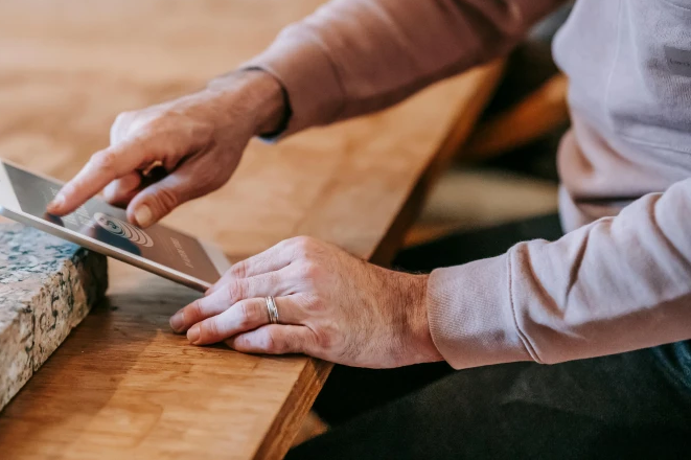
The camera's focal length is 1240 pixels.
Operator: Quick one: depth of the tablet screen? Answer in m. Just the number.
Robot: 0.895
